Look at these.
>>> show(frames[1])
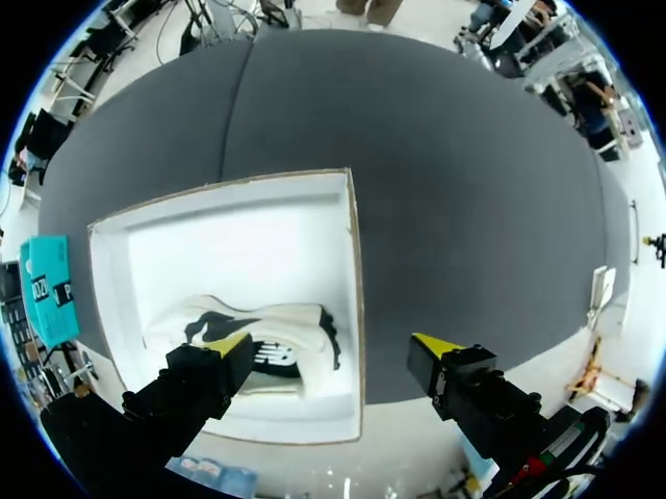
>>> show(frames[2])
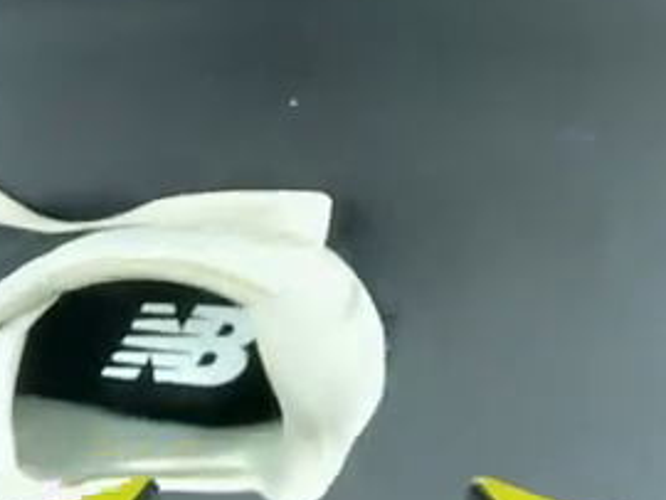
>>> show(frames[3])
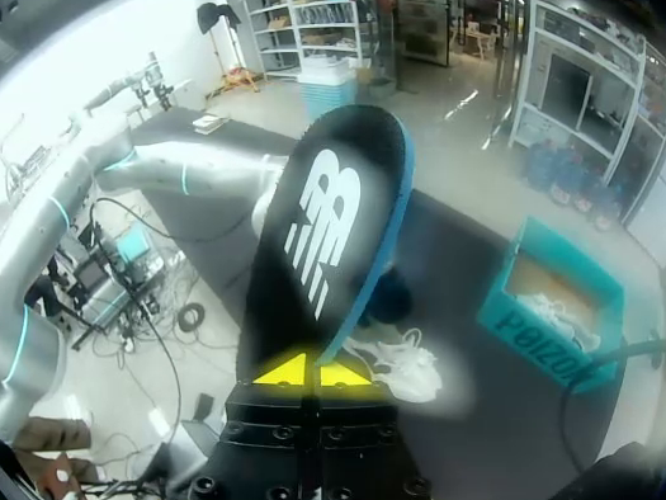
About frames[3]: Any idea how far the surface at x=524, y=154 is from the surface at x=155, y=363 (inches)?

The distance is about 149.0 inches.

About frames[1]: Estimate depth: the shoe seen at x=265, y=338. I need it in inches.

Roughly 7.6 inches from the viewpoint.

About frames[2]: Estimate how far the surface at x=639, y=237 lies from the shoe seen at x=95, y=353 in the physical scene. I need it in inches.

I get 9.7 inches.

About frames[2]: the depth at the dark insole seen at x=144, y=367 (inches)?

I'd estimate 7.0 inches.

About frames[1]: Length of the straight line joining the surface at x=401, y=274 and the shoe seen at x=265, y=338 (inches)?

Looks like 7.4 inches.

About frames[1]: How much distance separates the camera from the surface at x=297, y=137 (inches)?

Approximately 10.6 inches.

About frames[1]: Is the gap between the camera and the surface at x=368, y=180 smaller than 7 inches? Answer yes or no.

No.

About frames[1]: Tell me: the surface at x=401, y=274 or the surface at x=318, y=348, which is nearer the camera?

The surface at x=318, y=348 is in front.

